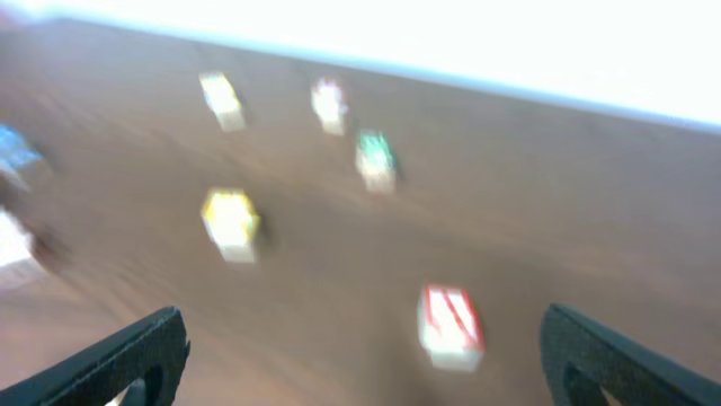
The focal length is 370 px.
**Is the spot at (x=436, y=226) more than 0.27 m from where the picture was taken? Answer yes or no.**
yes

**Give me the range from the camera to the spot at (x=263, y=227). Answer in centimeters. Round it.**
It's roughly 35 cm from the lens.

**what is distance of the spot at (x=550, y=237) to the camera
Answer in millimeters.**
That's 344 mm.

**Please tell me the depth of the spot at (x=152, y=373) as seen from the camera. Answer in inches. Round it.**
I'd estimate 3 in.

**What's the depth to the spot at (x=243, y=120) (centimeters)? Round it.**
I'd estimate 49 cm.

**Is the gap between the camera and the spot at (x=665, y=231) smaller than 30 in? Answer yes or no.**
yes

